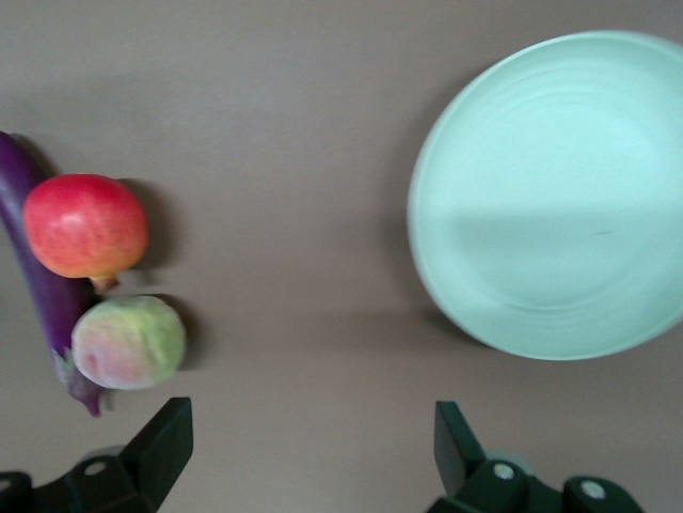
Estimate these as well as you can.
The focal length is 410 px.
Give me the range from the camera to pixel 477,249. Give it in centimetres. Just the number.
31.9

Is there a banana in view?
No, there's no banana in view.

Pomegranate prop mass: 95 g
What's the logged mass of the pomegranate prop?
95 g

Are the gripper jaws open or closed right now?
The gripper jaws are open.

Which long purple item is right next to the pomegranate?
The eggplant is right next to the pomegranate.

